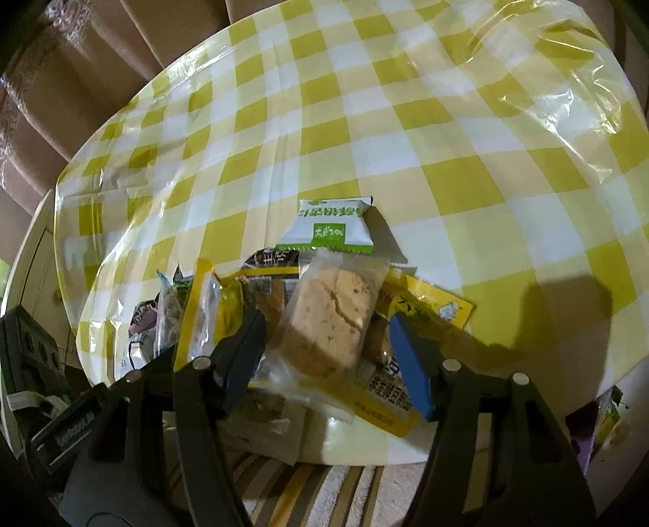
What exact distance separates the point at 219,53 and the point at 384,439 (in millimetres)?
594

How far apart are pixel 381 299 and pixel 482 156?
15.8 cm

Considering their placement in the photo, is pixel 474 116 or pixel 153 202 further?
pixel 153 202

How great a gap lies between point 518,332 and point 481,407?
8.1 cm

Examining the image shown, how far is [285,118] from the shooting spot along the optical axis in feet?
0.980

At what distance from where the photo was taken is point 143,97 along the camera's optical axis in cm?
38.2

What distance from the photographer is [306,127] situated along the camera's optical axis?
0.272m

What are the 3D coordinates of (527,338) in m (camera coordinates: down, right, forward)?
(0.052, 0.120, 0.108)

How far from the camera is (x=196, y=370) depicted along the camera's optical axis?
69 mm

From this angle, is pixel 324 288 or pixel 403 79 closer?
pixel 324 288

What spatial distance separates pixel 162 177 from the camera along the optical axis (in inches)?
13.53

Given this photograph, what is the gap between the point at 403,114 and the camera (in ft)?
0.760

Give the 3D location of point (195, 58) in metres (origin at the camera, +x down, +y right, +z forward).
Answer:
(-0.399, -0.273, 0.343)

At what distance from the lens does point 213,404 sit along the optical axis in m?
0.061

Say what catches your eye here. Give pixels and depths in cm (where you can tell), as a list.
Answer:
- clear-wrapped biscuit bar (330,320)
- yellow packet (426,308): 13.4 cm

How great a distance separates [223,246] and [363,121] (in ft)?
0.645

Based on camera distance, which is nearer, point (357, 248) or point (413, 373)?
point (413, 373)

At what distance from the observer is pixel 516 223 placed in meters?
0.141
